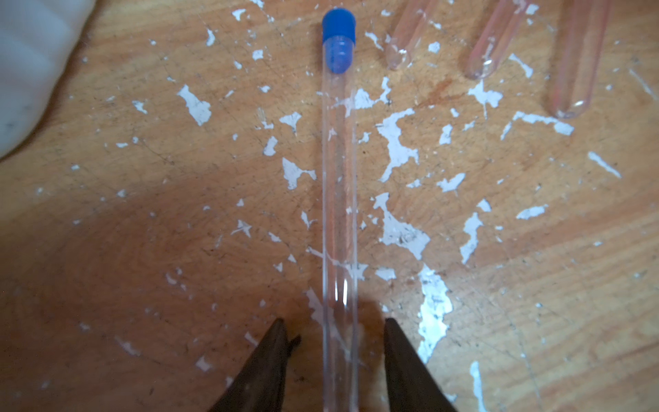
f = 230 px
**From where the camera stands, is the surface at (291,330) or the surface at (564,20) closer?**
the surface at (291,330)

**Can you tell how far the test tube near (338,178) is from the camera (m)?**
approx. 0.102 m

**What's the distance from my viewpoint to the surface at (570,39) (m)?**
approx. 0.122 m

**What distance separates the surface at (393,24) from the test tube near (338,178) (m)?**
approx. 0.079 m

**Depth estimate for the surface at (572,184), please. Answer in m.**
approx. 0.112 m

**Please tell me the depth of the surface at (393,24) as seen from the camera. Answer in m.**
approx. 0.116 m

